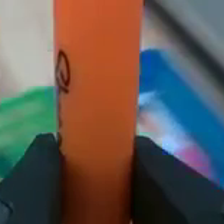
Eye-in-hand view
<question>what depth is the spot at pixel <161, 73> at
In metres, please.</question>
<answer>It's roughly 0.461 metres from the lens.</answer>
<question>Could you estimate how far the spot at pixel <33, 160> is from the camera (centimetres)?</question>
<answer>Roughly 9.1 centimetres.</answer>
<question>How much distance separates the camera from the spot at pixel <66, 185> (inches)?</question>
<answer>It's roughly 3.7 inches from the lens.</answer>
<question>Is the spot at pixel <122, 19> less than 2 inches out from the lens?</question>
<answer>no</answer>
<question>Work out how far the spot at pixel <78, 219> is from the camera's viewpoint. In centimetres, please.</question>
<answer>Close to 9.5 centimetres.</answer>
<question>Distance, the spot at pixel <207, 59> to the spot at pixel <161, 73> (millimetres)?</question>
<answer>Looks like 80 millimetres.</answer>
